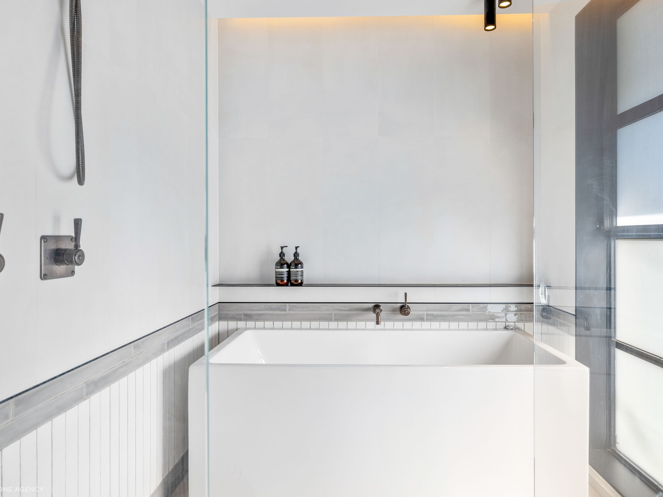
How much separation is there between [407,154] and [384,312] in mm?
936

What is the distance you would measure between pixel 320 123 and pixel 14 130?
1.55 m

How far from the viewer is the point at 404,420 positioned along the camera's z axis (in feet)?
4.55

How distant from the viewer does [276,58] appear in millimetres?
2250

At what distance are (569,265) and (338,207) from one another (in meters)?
1.86

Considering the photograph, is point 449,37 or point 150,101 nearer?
point 150,101

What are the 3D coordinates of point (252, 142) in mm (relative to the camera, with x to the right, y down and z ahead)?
(-463, -632, 2267)

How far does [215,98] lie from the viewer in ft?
7.31

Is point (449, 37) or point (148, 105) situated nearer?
point (148, 105)

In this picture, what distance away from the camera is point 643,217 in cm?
27

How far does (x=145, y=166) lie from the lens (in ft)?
4.84

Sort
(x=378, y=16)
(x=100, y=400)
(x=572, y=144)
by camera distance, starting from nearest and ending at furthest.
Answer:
(x=572, y=144) → (x=100, y=400) → (x=378, y=16)

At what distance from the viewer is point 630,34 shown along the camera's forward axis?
29 cm

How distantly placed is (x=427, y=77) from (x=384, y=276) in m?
1.20

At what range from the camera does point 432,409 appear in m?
1.39

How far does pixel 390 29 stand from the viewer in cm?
219

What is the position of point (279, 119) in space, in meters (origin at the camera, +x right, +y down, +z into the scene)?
(-0.30, -0.77, 2.25)

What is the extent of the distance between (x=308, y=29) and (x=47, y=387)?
7.01 ft

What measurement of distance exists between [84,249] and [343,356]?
1.36 m

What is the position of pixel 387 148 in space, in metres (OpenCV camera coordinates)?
(0.33, -0.59, 2.20)

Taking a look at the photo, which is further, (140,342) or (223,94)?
(223,94)

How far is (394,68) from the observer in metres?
2.19

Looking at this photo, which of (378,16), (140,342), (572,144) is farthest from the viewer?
(378,16)
